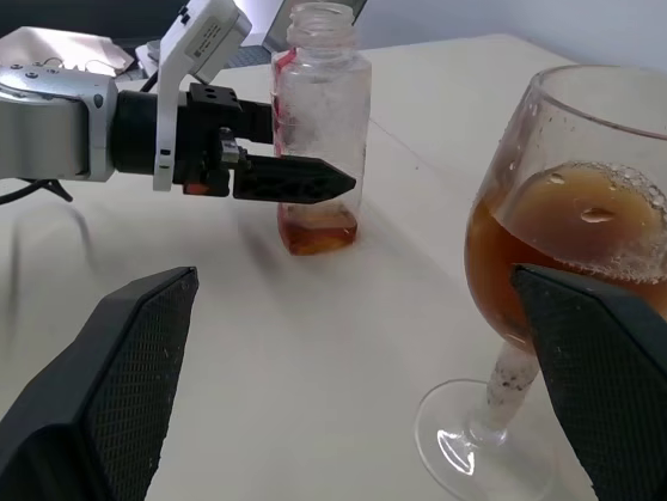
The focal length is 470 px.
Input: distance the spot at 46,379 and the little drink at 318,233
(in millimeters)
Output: 274 mm
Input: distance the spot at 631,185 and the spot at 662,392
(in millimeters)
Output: 82 mm
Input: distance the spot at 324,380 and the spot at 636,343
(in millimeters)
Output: 205 mm
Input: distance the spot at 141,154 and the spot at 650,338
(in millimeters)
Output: 268 mm
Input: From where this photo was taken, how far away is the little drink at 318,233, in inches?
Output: 13.1 in
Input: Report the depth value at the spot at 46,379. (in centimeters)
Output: 6.0 cm
